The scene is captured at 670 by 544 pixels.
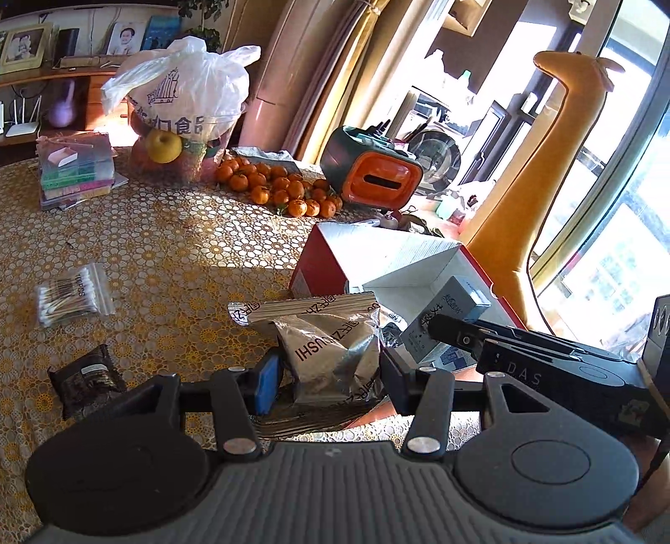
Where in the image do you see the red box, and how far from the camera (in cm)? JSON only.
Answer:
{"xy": [318, 259], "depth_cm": 34.7}

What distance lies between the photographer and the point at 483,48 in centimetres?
157.4

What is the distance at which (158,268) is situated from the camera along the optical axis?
13.85 inches

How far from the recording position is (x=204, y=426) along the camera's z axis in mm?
245

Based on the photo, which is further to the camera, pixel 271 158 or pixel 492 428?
pixel 271 158

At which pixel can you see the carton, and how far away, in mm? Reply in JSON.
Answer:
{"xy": [454, 300], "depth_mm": 211}

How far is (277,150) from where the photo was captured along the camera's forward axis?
1.634 meters

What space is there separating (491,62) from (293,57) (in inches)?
54.19

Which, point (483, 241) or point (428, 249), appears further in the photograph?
point (483, 241)

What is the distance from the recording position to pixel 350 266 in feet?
1.414

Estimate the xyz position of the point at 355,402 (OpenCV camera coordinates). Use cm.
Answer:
(1.0, 5.5, 13.0)

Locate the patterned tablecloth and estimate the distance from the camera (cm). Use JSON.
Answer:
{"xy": [168, 251], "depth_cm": 37.9}

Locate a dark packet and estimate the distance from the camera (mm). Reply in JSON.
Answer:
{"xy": [86, 379], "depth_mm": 196}

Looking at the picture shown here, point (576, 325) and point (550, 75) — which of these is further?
point (576, 325)

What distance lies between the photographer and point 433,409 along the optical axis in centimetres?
7.3

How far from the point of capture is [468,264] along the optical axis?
1.566ft

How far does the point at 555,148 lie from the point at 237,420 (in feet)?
2.960

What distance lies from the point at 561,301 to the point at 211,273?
235.9 centimetres

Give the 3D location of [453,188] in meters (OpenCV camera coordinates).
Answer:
(1.004, -0.748, 2.387)

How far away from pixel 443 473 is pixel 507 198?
2.878ft

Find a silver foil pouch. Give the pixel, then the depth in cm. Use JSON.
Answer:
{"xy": [331, 356], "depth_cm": 13.5}

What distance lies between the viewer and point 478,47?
1.597 metres
